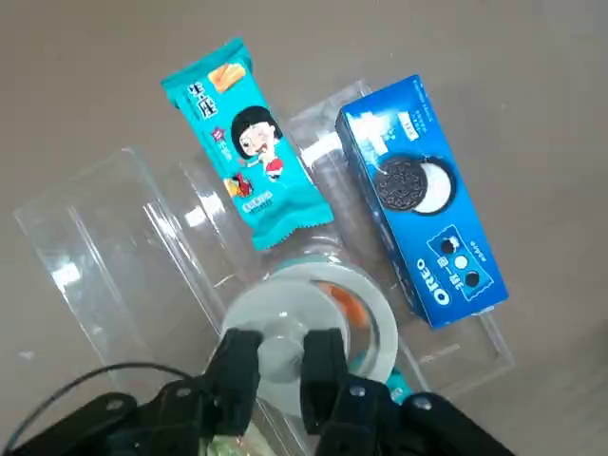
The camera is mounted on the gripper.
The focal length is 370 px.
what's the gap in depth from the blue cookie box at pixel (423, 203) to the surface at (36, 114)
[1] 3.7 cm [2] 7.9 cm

2

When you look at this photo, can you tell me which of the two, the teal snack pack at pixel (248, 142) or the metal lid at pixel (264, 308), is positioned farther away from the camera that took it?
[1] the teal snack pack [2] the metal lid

1

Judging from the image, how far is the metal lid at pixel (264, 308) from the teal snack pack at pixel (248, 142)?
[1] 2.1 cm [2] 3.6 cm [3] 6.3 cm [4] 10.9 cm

4

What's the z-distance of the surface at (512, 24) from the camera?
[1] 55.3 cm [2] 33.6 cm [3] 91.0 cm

2

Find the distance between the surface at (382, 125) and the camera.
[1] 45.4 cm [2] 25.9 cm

2

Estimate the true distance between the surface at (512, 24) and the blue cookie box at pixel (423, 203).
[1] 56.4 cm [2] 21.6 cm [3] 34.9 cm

2

